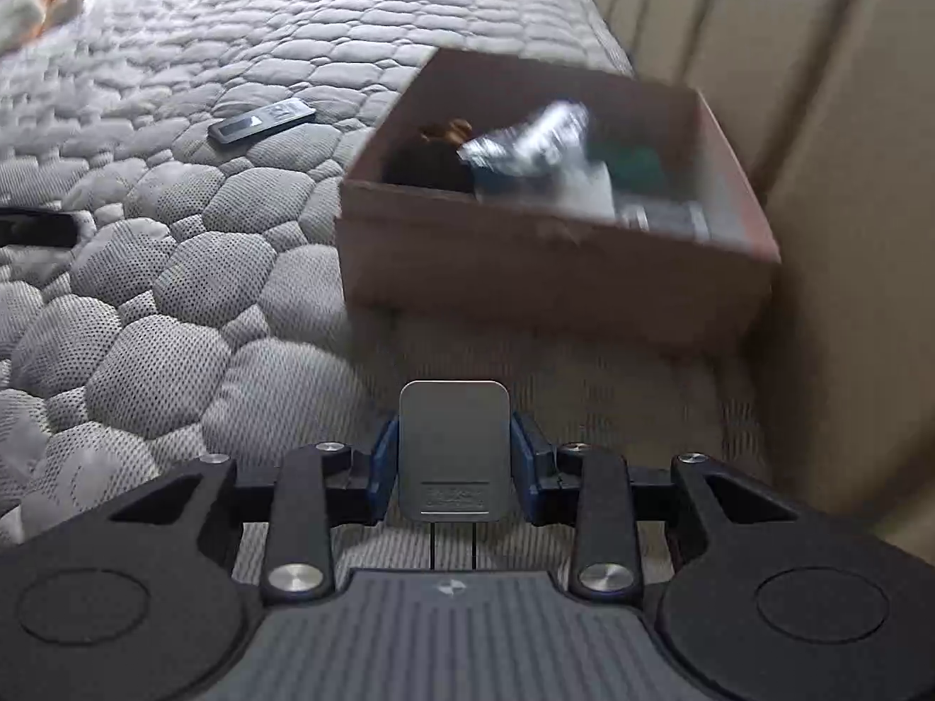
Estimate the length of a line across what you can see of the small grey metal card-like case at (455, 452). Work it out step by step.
True span ~ 3.4 cm
Endpoints: (455, 380), (455, 521)
Span in the image = 521 - 380 = 141 px
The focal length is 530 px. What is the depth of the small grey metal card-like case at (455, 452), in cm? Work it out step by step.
Distance = focal length * true span / span in the image = 530 * 3.4 / 141 = 12.8 cm
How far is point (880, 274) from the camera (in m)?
0.150
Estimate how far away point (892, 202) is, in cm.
14.6
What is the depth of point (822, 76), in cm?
19.8
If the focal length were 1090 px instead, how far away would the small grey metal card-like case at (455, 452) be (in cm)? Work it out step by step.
Distance = focal length * true span / span in the image = 1090 * 3.4 / 141 = 26.3 cm
